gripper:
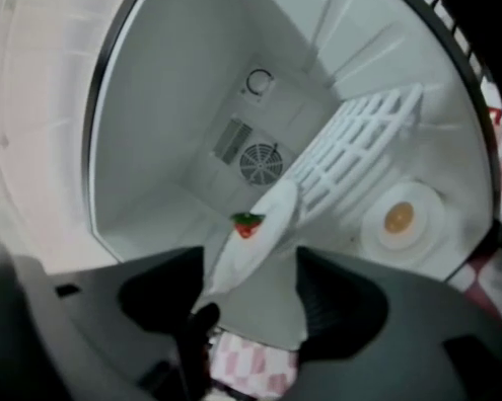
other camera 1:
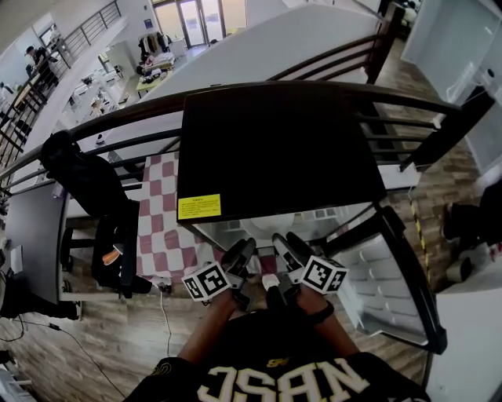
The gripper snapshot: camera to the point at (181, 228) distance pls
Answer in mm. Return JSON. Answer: {"estimate_mm": 279}
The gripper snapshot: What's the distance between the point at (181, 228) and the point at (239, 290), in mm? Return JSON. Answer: {"estimate_mm": 161}
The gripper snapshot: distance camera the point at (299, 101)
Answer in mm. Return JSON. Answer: {"estimate_mm": 217}
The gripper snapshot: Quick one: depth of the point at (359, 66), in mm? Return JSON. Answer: {"estimate_mm": 91}
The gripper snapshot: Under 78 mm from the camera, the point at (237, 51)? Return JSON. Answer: {"estimate": false}
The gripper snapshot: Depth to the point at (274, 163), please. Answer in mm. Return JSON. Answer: {"estimate_mm": 268}
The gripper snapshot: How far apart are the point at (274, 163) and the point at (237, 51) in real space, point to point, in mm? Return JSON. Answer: {"estimate_mm": 192}
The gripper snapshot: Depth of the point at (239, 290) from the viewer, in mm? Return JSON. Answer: {"estimate_mm": 272}
